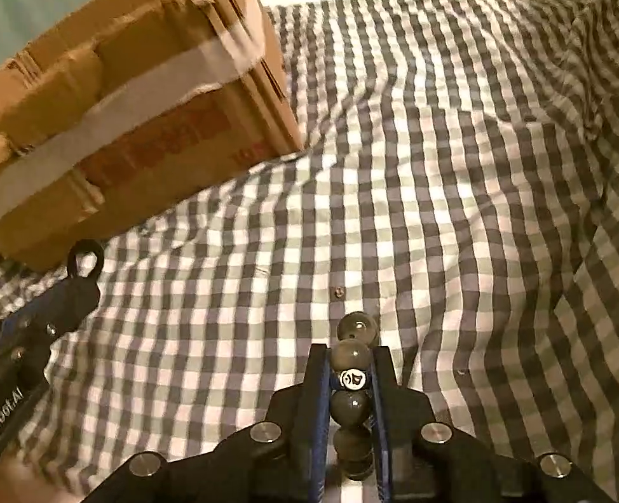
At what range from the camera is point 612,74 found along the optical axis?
0.740ft

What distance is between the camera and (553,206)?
0.682 feet

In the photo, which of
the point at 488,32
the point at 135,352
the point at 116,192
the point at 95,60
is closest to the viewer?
the point at 95,60

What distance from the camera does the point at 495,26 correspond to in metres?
0.314

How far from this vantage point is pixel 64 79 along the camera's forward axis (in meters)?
0.177

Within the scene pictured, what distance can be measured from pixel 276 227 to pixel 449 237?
0.366ft

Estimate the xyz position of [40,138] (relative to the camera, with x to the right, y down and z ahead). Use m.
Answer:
(-0.173, -0.071, 0.199)

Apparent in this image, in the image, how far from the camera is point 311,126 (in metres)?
0.305

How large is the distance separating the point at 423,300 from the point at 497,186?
96 mm

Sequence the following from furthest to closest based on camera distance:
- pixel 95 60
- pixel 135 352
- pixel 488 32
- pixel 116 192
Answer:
pixel 488 32 → pixel 116 192 → pixel 135 352 → pixel 95 60

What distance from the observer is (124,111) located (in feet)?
0.696

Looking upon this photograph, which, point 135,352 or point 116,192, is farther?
point 116,192

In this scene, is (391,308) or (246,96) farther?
(246,96)

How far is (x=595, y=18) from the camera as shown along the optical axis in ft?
0.805

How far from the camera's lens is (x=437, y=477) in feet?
0.208

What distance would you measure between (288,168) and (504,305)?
175 mm

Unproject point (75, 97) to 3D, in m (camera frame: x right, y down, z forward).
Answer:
(-0.141, -0.090, 0.189)

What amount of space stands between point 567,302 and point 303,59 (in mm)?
316

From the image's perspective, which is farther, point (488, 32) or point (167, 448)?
point (488, 32)

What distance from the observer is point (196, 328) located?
0.752 feet

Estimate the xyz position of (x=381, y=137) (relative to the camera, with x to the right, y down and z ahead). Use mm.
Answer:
(51, -83, 273)

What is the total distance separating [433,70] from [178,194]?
24.5 cm

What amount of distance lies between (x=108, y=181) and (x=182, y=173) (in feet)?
0.180
